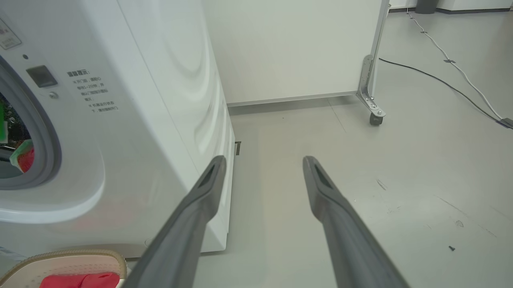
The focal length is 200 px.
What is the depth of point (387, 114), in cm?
81.7
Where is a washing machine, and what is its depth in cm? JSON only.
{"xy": [116, 116], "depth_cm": 19.6}
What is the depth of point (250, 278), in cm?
41.8
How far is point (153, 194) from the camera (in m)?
0.284
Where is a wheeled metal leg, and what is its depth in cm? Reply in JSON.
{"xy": [378, 113], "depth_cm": 73.3}
